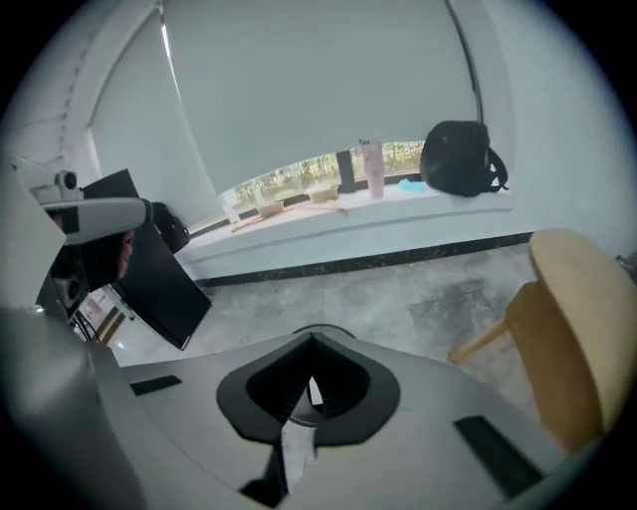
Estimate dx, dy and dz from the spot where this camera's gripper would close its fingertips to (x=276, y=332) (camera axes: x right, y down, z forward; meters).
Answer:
(-0.180, 0.297, 0.571)

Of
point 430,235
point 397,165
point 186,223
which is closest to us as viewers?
point 430,235

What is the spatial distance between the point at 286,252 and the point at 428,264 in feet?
2.69

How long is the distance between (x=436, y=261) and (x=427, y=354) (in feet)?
1.81

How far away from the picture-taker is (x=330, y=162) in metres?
0.82

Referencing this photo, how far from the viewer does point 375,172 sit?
23.42 inches

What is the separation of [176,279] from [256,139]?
38.38 inches

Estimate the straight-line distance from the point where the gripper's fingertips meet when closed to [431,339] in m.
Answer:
0.62

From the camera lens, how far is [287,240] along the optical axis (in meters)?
0.79

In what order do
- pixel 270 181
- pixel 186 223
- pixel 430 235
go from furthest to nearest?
pixel 186 223 > pixel 270 181 > pixel 430 235

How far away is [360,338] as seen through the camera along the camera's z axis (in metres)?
0.56

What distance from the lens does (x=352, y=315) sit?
0.65 metres

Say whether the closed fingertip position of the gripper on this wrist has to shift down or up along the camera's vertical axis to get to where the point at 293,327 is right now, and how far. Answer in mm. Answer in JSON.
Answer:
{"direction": "down", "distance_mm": 268}

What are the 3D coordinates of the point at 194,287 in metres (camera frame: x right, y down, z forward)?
(-0.841, 0.191, 0.882)

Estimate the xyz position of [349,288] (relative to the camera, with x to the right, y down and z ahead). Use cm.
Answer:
(18.6, 15.2, 78.3)

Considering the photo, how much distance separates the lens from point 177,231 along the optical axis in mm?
1022

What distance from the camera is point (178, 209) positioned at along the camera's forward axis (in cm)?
98.7

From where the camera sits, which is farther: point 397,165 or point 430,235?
point 397,165

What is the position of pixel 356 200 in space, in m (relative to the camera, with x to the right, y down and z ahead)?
(0.206, -0.292, 0.699)

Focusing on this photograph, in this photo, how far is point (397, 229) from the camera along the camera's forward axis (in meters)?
0.68

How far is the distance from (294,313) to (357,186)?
798mm

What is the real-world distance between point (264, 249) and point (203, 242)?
500 millimetres

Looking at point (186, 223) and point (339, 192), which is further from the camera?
point (186, 223)

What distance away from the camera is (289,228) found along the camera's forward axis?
743 millimetres

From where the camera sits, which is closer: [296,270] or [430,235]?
[430,235]

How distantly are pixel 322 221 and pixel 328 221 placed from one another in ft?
0.09

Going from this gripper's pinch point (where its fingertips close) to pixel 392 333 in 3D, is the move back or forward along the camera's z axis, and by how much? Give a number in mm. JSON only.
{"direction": "forward", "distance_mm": 425}
